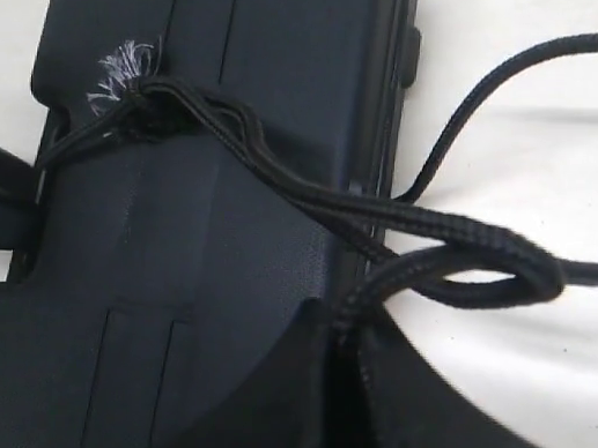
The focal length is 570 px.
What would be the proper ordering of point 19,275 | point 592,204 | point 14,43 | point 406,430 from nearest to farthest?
1. point 406,430
2. point 592,204
3. point 19,275
4. point 14,43

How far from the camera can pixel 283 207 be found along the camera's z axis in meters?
0.24

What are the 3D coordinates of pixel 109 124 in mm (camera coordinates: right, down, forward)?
(-96, -51, 294)

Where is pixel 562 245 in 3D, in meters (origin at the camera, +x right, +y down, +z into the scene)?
(0.115, 0.009, 0.245)

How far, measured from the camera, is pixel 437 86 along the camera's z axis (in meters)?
0.29

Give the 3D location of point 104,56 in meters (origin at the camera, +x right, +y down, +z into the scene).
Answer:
(-0.104, -0.090, 0.310)

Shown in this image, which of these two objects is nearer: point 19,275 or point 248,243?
point 248,243

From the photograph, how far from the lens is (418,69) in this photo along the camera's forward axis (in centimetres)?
29.7

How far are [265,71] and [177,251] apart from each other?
0.299 ft

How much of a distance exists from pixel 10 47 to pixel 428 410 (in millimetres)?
490

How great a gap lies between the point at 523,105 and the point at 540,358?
11.7 centimetres

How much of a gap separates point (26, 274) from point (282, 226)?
0.15 metres

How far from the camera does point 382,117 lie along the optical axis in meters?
0.25

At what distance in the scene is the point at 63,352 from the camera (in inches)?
11.04

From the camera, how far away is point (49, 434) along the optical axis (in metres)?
0.27

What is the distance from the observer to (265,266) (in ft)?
0.79

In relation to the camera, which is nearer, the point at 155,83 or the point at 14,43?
the point at 155,83

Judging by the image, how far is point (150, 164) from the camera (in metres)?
0.28

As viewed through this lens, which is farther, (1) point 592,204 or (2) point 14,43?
(2) point 14,43

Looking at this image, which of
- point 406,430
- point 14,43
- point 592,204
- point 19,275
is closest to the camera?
point 406,430

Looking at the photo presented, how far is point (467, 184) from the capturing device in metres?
0.27

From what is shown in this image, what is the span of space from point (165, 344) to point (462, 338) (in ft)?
0.43

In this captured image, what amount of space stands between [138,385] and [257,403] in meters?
0.20
